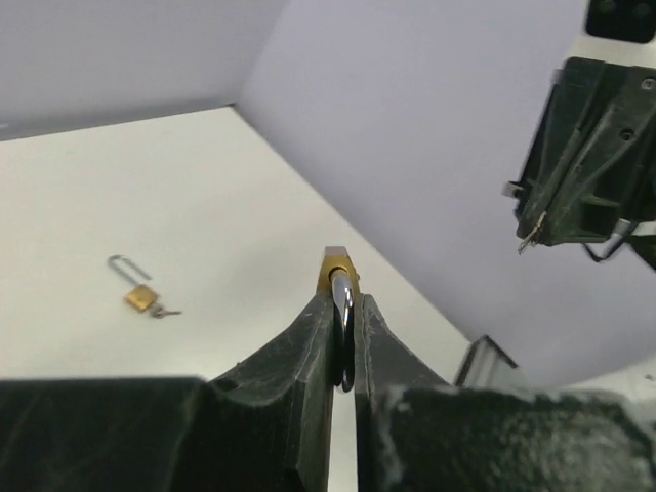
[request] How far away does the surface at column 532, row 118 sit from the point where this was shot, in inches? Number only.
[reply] 28.1
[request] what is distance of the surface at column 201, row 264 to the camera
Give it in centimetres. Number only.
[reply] 64.4
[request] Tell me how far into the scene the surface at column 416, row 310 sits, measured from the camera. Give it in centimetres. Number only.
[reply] 84.0
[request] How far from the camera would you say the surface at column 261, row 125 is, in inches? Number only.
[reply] 38.4
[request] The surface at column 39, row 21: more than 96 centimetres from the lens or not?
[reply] no
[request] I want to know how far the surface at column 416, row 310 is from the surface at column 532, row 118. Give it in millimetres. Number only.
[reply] 396
